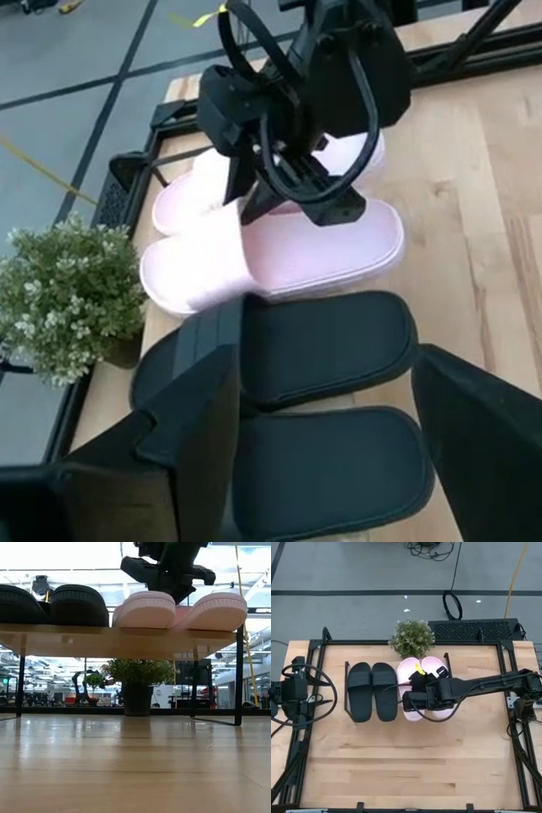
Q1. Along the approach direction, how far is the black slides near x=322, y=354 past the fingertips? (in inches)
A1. 9.3in

